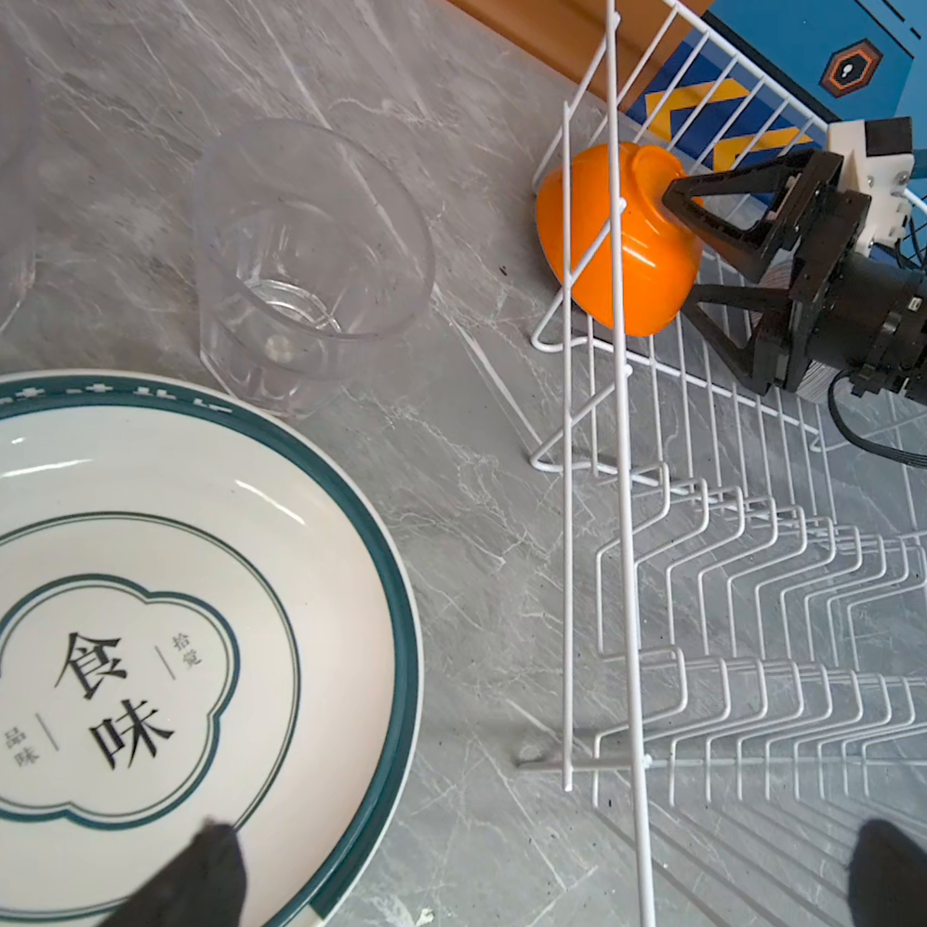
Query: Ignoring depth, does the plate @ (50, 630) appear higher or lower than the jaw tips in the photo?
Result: Higher
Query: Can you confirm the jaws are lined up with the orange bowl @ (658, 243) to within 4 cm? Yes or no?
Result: No
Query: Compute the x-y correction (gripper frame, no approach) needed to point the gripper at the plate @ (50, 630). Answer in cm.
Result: Left: 15.9 cm; down: 3.7 cm
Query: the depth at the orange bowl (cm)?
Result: 37.2 cm
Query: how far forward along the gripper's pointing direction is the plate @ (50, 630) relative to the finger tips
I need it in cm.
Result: 10.3 cm
